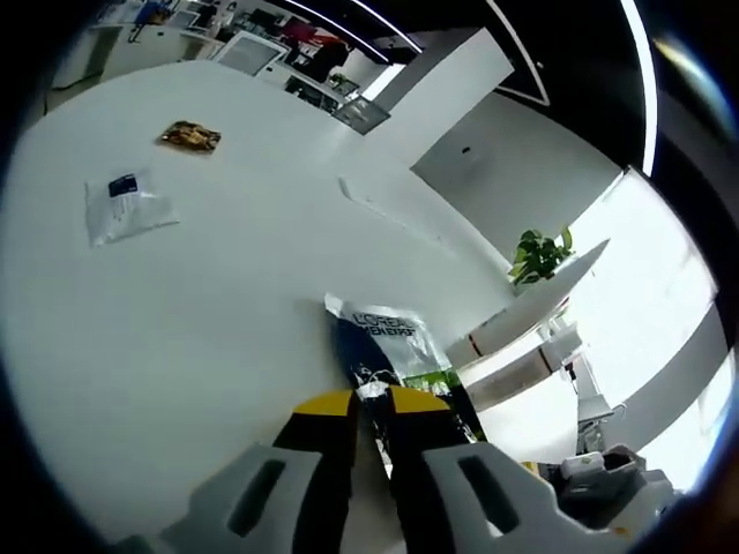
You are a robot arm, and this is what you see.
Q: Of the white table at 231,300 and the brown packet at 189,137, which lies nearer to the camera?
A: white table
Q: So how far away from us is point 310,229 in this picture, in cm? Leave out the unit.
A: 20.1
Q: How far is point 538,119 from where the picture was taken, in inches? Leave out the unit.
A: 85.9
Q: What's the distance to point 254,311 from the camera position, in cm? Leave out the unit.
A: 12.0
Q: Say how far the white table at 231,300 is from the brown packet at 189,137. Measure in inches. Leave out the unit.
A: 7.0
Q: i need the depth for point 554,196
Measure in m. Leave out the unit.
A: 1.991
